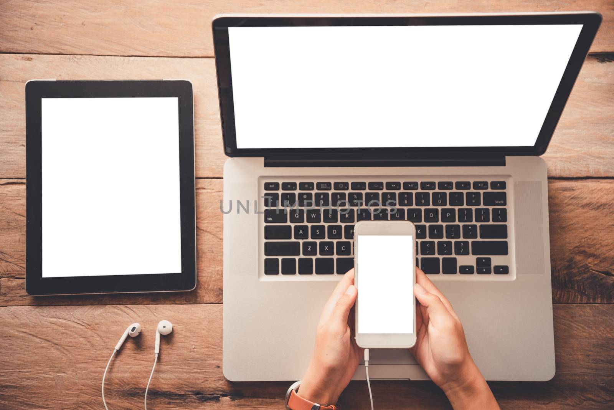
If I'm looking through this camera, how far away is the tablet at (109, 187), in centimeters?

49.7 centimeters.

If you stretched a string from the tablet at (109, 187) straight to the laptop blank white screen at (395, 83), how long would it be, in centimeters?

33.9 centimeters.

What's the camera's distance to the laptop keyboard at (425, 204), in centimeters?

47.9 centimeters.

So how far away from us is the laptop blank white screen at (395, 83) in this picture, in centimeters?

41.8 centimeters.

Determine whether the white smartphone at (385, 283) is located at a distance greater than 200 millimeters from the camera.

Yep.

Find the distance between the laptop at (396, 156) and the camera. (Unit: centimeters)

47.8 centimeters.

